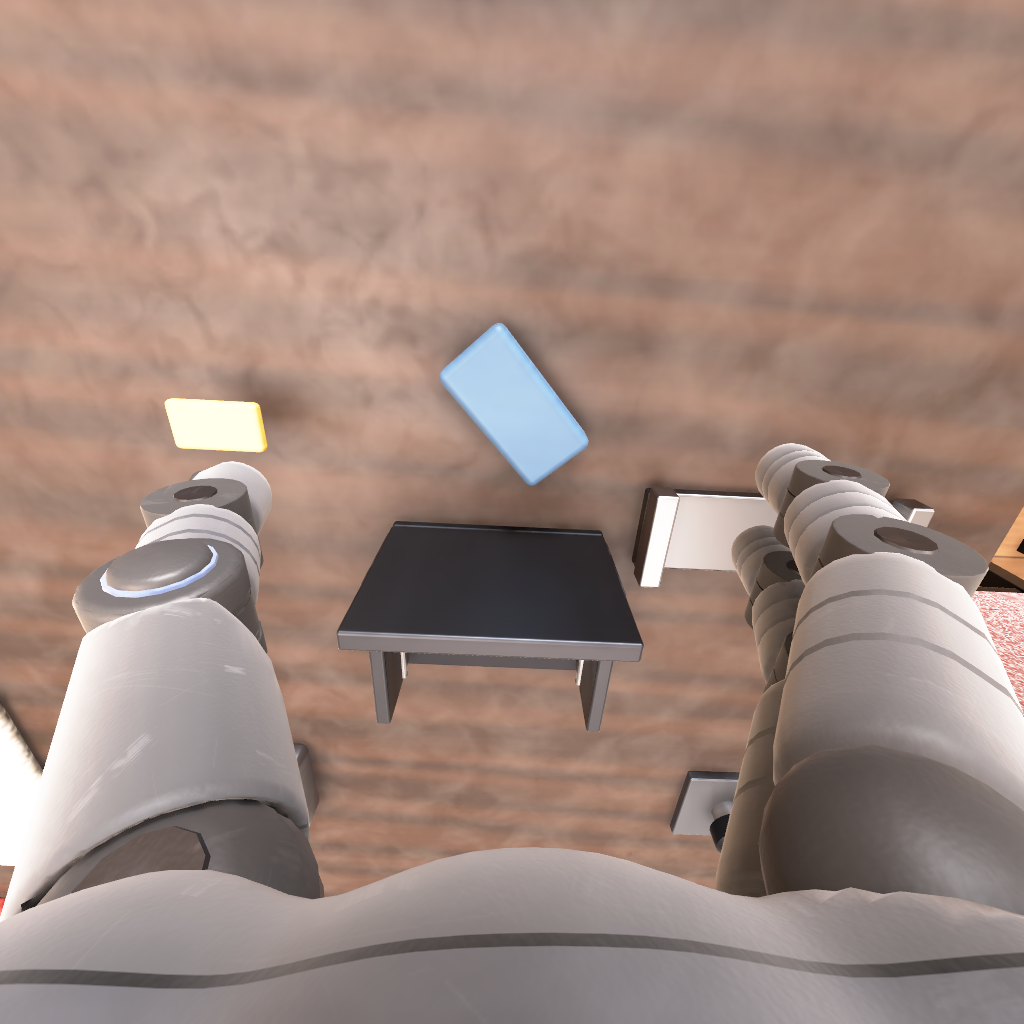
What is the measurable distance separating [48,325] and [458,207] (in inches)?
10.02

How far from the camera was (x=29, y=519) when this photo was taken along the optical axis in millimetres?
325

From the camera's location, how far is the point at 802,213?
0.796ft

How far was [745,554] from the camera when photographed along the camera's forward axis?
0.499 ft

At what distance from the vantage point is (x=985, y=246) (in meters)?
0.249

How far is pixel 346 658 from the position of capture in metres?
0.381

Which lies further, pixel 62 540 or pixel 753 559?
pixel 62 540

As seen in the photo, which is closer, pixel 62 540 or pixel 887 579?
pixel 887 579

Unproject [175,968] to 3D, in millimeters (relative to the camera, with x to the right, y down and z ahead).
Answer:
(-22, 29, 29)

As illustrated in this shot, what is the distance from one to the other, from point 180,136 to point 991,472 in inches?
20.75

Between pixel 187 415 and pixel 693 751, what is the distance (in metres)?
0.486

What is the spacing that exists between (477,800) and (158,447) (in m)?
0.427

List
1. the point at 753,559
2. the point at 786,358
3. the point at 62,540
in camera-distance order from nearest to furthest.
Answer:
1. the point at 753,559
2. the point at 786,358
3. the point at 62,540

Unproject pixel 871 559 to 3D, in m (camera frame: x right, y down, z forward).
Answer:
(0.061, 0.008, 0.077)

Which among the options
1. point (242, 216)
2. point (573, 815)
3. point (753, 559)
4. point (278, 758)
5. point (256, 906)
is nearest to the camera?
point (256, 906)

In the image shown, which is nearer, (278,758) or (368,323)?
(278,758)

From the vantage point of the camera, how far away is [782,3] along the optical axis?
207 mm

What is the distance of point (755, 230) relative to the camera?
246mm

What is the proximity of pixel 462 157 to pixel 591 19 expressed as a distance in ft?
0.267

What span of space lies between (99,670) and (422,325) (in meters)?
0.243

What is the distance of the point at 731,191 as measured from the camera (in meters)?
0.238

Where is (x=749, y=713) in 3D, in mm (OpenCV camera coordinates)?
(215, 182, 407)

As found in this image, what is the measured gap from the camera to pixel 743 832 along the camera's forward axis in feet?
0.231
